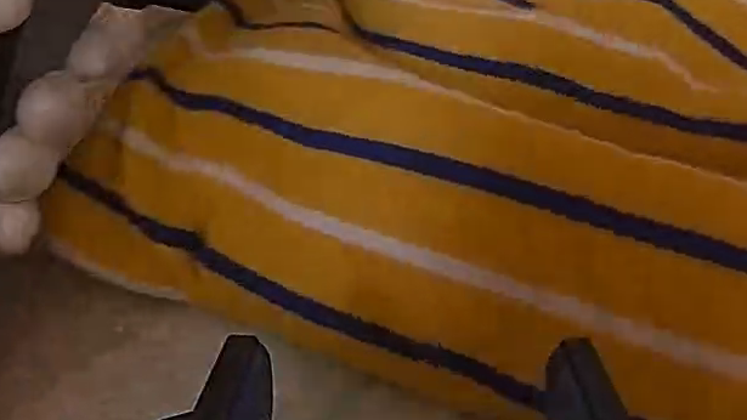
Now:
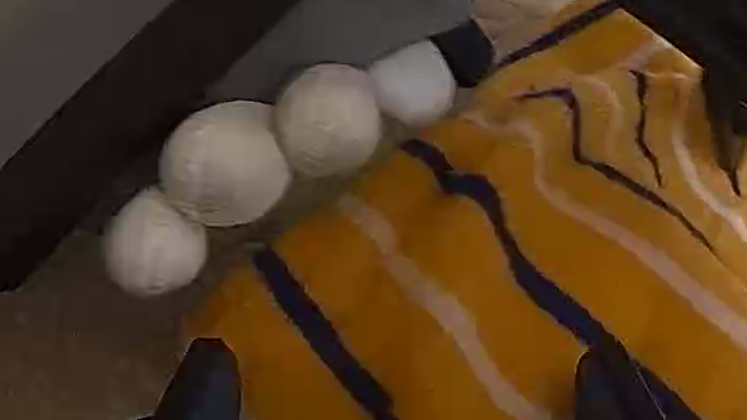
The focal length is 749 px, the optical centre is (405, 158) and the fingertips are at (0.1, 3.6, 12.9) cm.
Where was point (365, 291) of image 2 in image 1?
[156, 184]
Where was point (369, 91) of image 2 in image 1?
[62, 79]
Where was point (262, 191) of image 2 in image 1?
[43, 167]
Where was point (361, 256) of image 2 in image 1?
[140, 163]
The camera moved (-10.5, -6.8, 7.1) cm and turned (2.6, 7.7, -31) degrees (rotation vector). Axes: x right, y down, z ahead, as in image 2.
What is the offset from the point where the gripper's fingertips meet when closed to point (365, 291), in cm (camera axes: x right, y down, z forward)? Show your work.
Match in image 1: (156, 184)
Lens distortion: too large to triangulate
Depth by eye: about 13.8 cm
Right of the camera = (x - centre x) * depth / focal length = (365 - 405) * 13.8 / 749 = -0.7 cm
Down from the camera = (y - centre y) * depth / focal length = (291 - 158) * 13.8 / 749 = 2.5 cm
From the fingertips = (right, down, depth) - fingertips = (-0.7, 2.5, 13.8) - (0.1, 3.6, 12.9) = (-0.8, -1.1, 0.9) cm
Between the fingers? maybe
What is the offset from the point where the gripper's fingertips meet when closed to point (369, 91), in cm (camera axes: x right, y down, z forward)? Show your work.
Match in image 1: (62, 79)
Lens distortion: too large to triangulate
Depth by eye: about 12.1 cm
Right of the camera = (x - centre x) * depth / focal length = (369 - 405) * 12.1 / 749 = -0.6 cm
Down from the camera = (y - centre y) * depth / focal length = (91 - 158) * 12.1 / 749 = -1.1 cm
From the fingertips = (right, down, depth) - fingertips = (-0.6, -1.1, 12.1) - (0.1, 3.6, 12.9) = (-0.7, -4.7, -0.8) cm
Between the fingers? no
